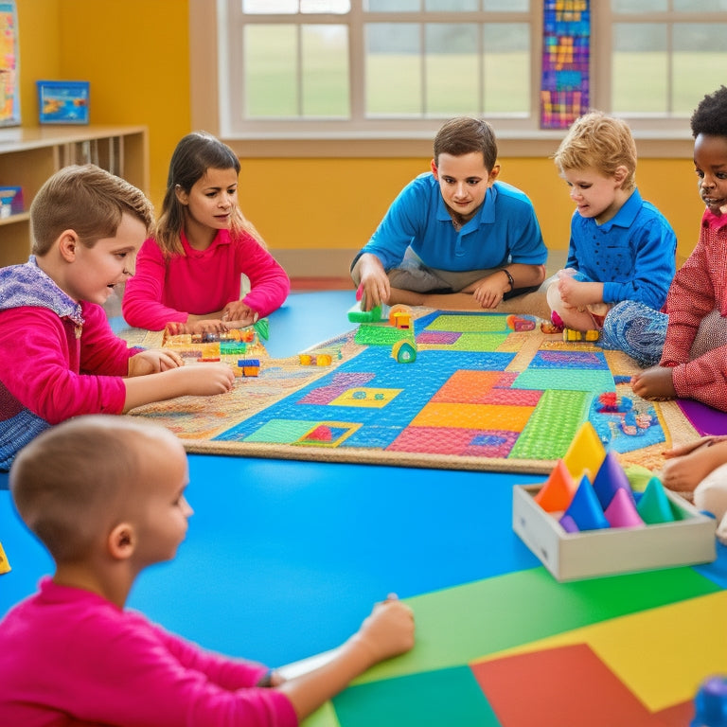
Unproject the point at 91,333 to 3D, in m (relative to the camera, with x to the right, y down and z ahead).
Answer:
(-0.49, -0.05, 1.91)

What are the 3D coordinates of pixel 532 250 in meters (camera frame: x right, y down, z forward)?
(0.47, -0.31, 2.95)

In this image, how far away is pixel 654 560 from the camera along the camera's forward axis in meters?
1.24

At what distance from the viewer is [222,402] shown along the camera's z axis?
198cm

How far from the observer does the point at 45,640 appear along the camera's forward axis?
809 millimetres

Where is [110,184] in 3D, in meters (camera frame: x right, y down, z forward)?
(-0.41, -0.29, 1.72)

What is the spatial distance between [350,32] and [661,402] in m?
2.87

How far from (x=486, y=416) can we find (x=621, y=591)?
2.18 feet

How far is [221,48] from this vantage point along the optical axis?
429 cm

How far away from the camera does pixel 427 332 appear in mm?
2578

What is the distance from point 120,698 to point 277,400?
3.90 ft

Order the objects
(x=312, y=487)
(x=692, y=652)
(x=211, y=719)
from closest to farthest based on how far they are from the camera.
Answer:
1. (x=211, y=719)
2. (x=692, y=652)
3. (x=312, y=487)

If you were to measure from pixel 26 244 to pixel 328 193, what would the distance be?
1280 millimetres

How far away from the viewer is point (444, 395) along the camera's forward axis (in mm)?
1979

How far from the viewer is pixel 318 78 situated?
4.41m

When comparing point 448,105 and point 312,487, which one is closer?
point 312,487

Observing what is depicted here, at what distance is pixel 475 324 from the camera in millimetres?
2693

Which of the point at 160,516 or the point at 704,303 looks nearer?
the point at 160,516

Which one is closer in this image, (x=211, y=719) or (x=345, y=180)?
(x=211, y=719)

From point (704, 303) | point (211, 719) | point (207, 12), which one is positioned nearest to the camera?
point (211, 719)

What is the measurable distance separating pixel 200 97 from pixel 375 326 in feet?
6.94

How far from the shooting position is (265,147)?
434cm

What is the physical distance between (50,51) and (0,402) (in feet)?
10.0
